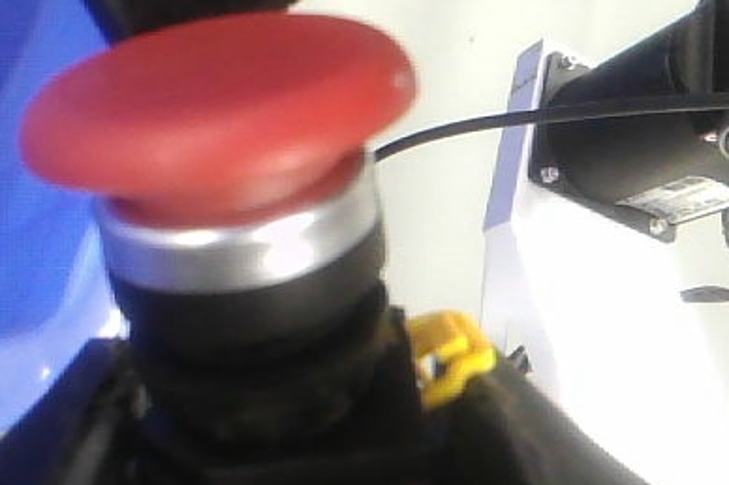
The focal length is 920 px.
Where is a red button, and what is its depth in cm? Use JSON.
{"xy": [205, 123], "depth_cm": 8.3}
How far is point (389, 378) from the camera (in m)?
0.104
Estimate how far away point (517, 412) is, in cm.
9.4
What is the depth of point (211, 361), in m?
0.095
